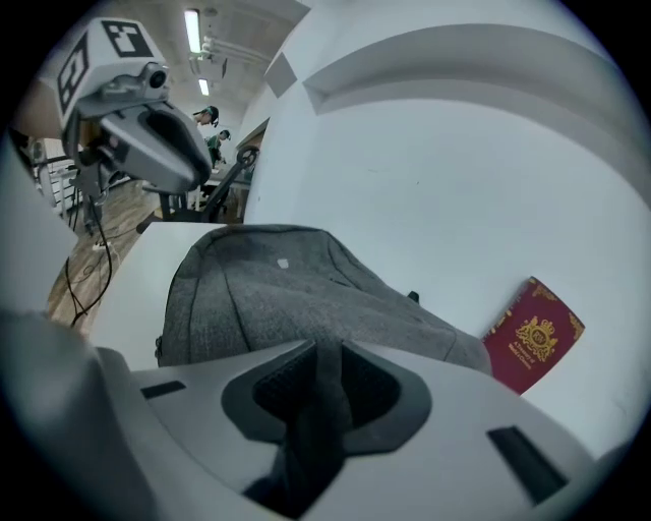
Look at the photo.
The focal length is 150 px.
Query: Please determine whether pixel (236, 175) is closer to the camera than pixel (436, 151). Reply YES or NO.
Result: NO.
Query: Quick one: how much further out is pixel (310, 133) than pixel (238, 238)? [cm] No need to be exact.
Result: About 53 centimeters.
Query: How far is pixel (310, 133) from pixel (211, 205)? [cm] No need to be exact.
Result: About 83 centimeters.
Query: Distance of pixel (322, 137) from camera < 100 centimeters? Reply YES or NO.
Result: YES.
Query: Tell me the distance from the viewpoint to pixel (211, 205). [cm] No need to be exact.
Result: About 91 centimeters.
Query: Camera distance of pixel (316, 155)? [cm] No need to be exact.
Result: About 72 centimeters.
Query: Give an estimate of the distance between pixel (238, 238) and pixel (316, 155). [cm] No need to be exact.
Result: About 73 centimeters.
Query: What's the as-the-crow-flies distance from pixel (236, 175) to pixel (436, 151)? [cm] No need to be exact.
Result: About 115 centimeters.
